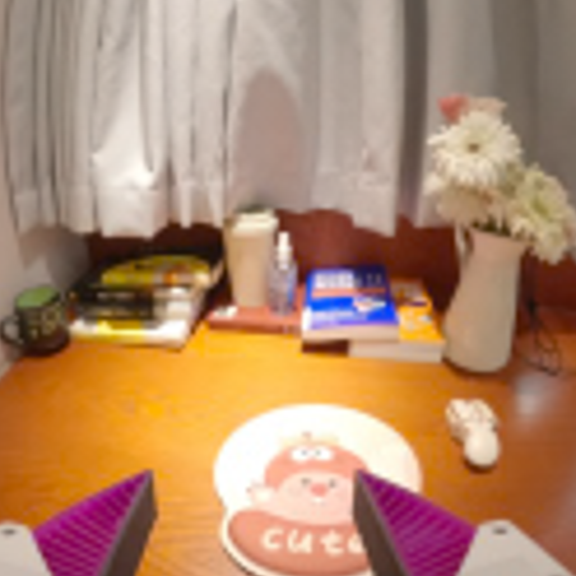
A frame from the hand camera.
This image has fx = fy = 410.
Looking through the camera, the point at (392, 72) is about 0.48 m away.
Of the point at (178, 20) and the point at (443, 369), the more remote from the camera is the point at (443, 369).
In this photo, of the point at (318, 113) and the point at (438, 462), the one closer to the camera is the point at (438, 462).
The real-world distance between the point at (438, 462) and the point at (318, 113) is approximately 0.55 m.
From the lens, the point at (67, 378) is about 0.55 m away.
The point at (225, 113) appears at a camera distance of 0.53 m.
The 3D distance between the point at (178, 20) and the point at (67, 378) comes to 0.55 m.
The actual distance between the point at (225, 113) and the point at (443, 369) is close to 0.49 m.
